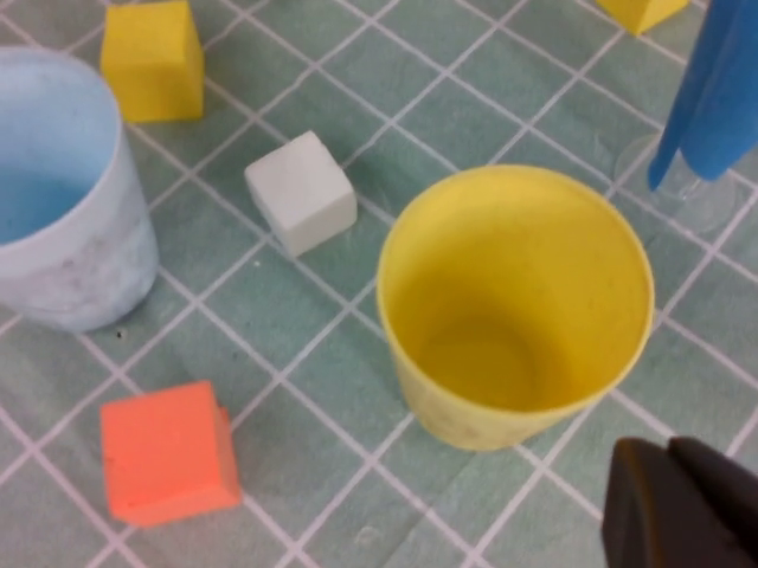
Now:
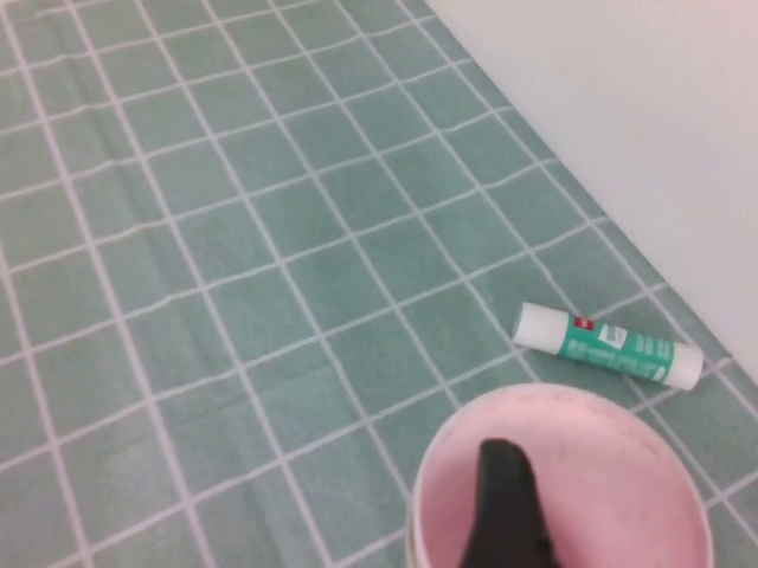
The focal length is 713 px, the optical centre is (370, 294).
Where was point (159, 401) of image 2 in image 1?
out of view
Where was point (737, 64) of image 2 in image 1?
out of view
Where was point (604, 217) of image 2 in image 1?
out of view
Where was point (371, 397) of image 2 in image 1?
out of view
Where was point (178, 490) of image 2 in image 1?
out of view
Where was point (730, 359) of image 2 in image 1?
out of view
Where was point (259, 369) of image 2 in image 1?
out of view
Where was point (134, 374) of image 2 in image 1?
out of view
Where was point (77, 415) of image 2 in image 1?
out of view
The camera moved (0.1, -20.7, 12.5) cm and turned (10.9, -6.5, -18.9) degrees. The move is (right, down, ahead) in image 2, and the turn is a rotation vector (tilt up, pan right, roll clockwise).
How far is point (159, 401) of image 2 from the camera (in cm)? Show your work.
Match in image 1: out of view, so can't triangulate
Estimated depth ≈ 32.5 cm
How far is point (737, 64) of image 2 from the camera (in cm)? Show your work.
Match in image 1: out of view, so can't triangulate
Estimated depth ≈ 31.0 cm
